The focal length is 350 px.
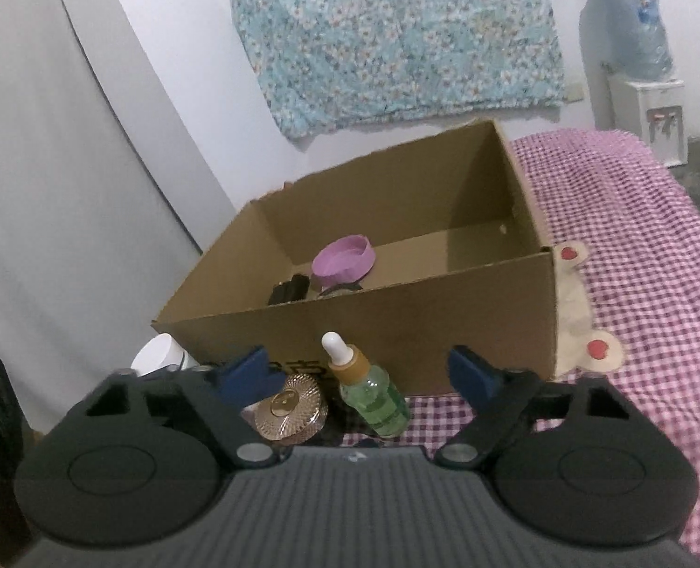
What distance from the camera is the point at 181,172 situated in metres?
1.129

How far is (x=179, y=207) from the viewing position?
1237 mm

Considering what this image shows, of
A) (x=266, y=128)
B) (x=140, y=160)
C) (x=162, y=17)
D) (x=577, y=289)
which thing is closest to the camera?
(x=577, y=289)

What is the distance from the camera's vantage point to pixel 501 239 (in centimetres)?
34.0

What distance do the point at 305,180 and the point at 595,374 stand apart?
1.217ft

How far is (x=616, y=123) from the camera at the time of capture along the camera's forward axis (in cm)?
104.5

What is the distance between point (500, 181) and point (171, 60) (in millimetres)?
1212

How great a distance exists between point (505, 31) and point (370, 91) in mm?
634

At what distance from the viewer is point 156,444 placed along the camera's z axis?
2.14 inches

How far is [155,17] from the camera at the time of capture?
0.841 metres

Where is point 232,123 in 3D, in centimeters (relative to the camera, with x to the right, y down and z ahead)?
(-46.3, -62.6, 120.8)

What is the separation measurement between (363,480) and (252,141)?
1453mm

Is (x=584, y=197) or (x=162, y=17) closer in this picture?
(x=584, y=197)

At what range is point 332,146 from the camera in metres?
1.549

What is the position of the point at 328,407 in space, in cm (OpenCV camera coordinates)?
(-1.6, 8.9, 24.0)

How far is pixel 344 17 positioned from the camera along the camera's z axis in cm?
112.0

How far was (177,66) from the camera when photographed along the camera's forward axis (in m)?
0.960

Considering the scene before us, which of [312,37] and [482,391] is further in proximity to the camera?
[312,37]

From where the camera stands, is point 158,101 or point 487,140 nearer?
point 487,140

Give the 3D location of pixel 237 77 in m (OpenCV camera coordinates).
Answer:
(-0.493, -0.889, 1.258)

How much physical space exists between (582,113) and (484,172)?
1.307 metres

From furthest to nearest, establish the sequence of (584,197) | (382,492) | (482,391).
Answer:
(584,197)
(482,391)
(382,492)

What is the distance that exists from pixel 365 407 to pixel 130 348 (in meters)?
1.221
